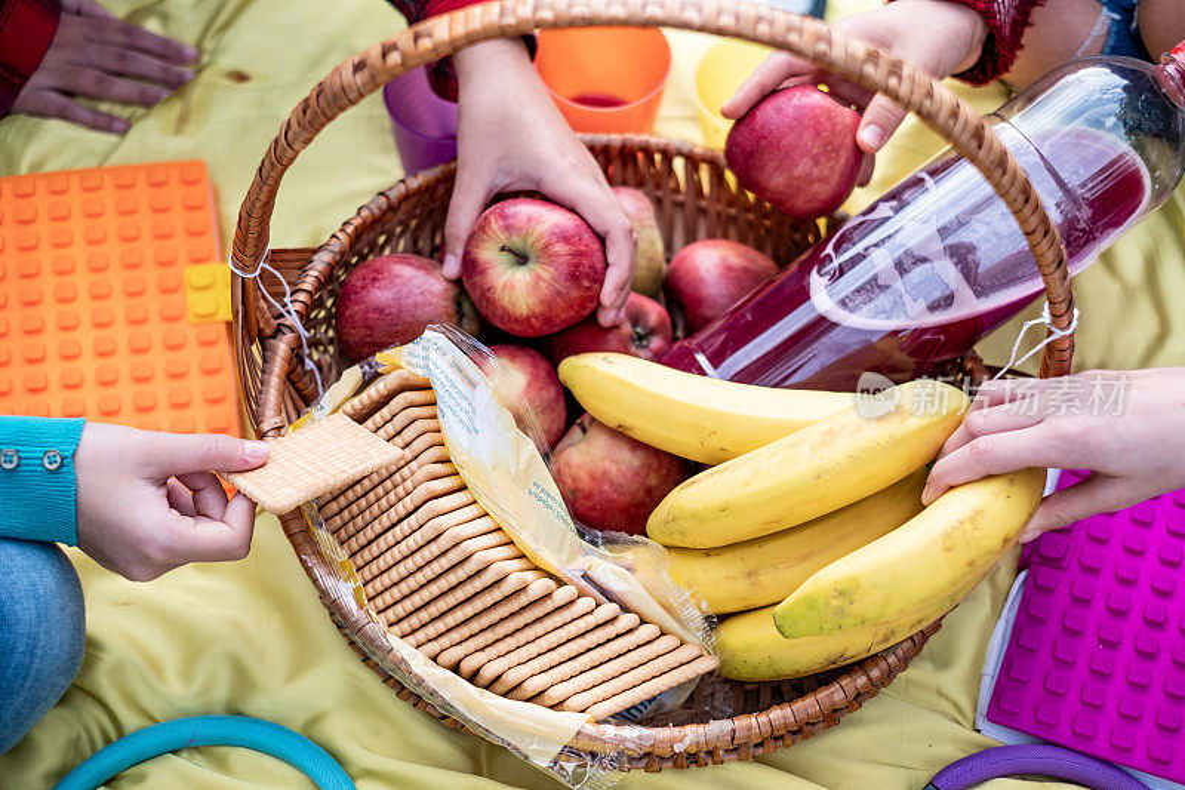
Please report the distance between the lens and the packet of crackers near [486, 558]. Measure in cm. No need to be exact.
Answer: 65 centimetres
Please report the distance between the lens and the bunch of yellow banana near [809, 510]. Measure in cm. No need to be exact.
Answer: 67 centimetres
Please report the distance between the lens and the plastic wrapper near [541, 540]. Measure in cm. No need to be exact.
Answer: 69 centimetres
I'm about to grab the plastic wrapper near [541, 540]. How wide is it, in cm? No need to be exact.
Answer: 15 centimetres
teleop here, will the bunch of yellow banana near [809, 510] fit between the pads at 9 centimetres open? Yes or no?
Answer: no
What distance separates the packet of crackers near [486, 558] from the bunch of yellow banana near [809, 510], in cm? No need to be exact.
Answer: 15 centimetres
